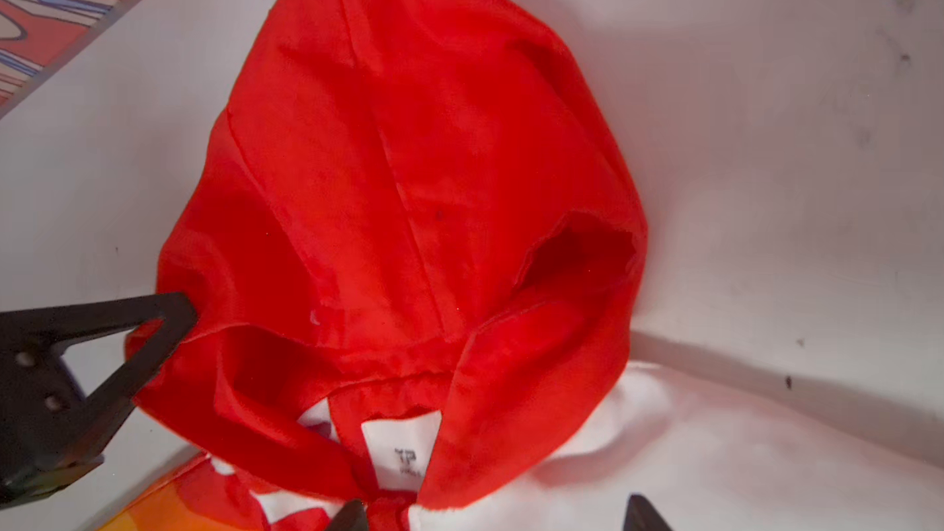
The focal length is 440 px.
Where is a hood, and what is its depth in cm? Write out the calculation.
Pixel: (402, 250)
Edge pixels: (314, 494), (519, 7)
Size in the image = sqrt((519 - 314)^2 + (494 - 7)^2) = 528 px
True size: about 21.5 cm
Distance from the camera = focal length * true size / size in the image = 440 * 21.5 / 528 = 17.9 cm
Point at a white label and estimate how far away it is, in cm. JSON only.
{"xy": [398, 441], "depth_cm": 20.3}
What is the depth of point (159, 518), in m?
0.267
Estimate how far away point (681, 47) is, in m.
0.161
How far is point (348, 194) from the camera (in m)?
0.198
